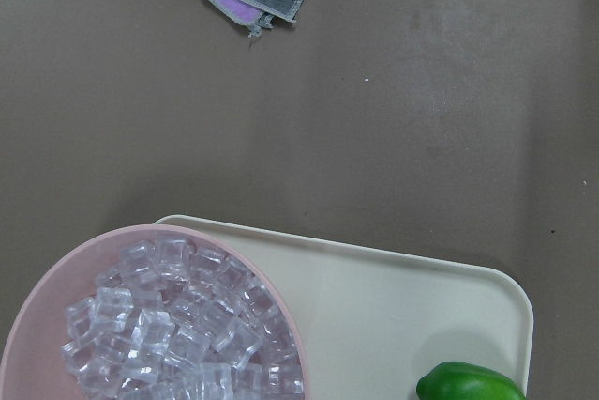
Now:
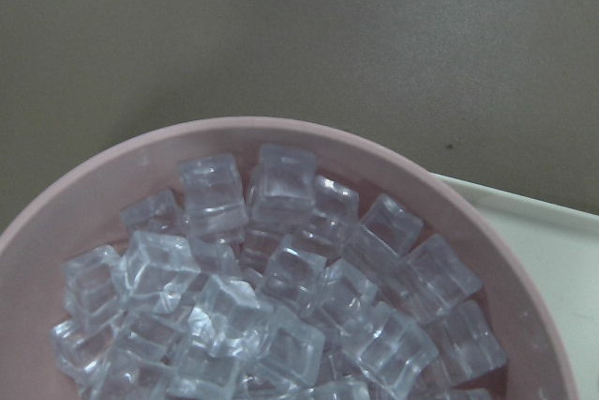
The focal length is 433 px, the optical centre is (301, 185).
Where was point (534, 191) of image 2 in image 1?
[361, 238]
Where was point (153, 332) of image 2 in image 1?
[114, 344]
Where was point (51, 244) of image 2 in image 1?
[56, 298]
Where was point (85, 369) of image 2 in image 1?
[81, 370]
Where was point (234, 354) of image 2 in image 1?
[158, 352]
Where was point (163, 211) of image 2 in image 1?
[117, 275]
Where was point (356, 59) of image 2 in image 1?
[246, 164]
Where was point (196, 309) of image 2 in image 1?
[136, 329]
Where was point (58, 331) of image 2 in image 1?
[65, 348]
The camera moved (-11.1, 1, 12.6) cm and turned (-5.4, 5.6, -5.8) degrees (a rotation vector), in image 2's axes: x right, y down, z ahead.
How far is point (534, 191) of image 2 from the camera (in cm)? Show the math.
In image 1: (361, 238)
Lens distortion: small
Corrected for the turn = (361, 238) rotated by (5.4, -5.6, 5.8) degrees = (315, 200)
Shift in x = 315 − 534 = -219 px
Pixels from centre = 315 − 301 = 14 px
Depth = (focal length × move right − pixels from centre × move ahead) ÷ shift = (433 × (-11.1) − 14 × 12.6) ÷ (-219) = (-4806.3 − 176.4) ÷ (-219) = -4982.7 ÷ (-219) = 22.8 cm
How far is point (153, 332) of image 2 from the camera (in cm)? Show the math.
In image 1: (114, 344)
Lens distortion: small
Corrected for the turn = (114, 344) rotated by (5.4, -5.6, 5.8) degrees = (54, 284)
Shift in x = 54 − 153 = -99 px
Pixels from centre = 54 − 301 = -247 px
Depth = (focal length × move right − pixels from centre × move ahead) ÷ shift = (433 × (-11.1) − (-247) × 12.6) ÷ (-99) = (-4806.3 − (-3112.2)) ÷ (-99) = -1694.1 ÷ (-99) = 17.1 cm
